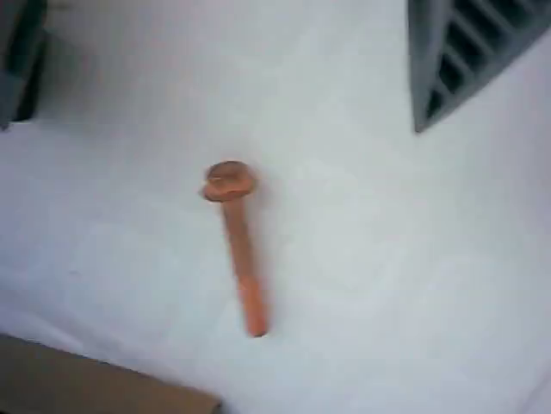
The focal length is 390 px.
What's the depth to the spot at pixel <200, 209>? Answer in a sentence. Relative to the camera, the spot at pixel <200, 209> sits at a depth of 49.1 centimeters.
